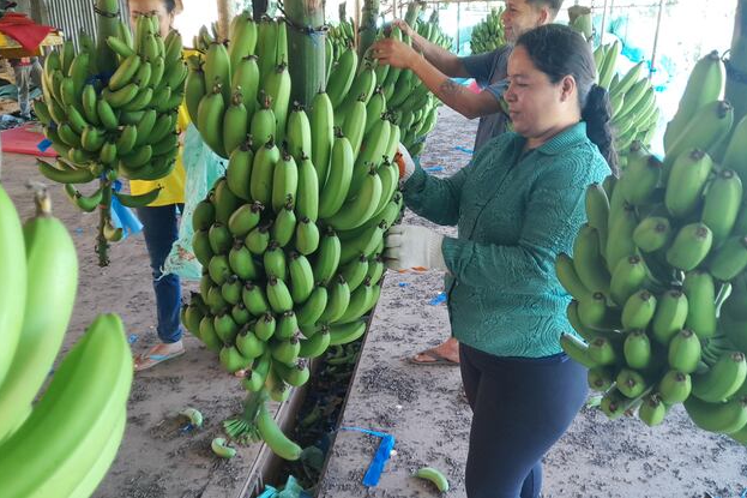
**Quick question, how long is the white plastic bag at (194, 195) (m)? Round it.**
0.5

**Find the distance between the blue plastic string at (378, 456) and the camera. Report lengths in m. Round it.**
2.6

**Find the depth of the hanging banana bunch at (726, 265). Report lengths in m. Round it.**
1.3

